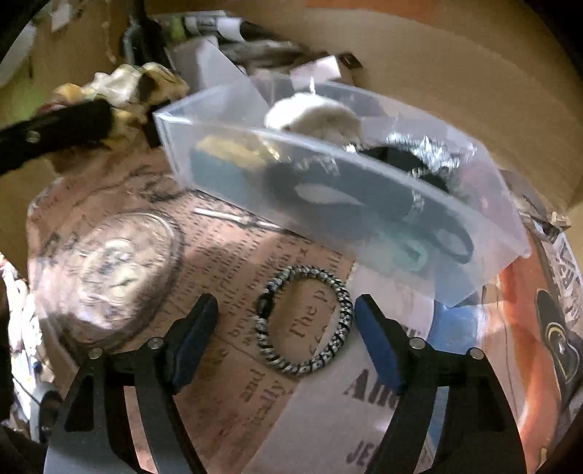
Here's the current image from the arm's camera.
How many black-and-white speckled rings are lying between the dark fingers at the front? There is one speckled ring between them.
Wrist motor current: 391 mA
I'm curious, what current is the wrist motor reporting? 391 mA
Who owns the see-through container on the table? I can't tell who owns it from a photo.
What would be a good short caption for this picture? Gripper poised over a speckled ring
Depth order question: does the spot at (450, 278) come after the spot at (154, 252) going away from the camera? no
